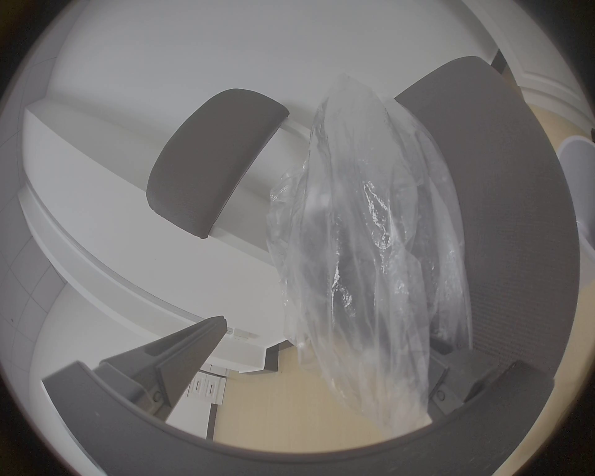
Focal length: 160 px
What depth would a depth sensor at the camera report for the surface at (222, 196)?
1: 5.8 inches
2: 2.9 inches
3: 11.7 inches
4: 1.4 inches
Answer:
3: 11.7 inches
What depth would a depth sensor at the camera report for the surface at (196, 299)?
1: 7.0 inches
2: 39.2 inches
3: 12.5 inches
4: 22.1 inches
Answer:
4: 22.1 inches
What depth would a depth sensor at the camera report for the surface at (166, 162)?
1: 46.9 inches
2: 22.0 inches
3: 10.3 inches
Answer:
3: 10.3 inches
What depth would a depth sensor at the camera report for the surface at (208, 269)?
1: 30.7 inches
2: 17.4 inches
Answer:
2: 17.4 inches
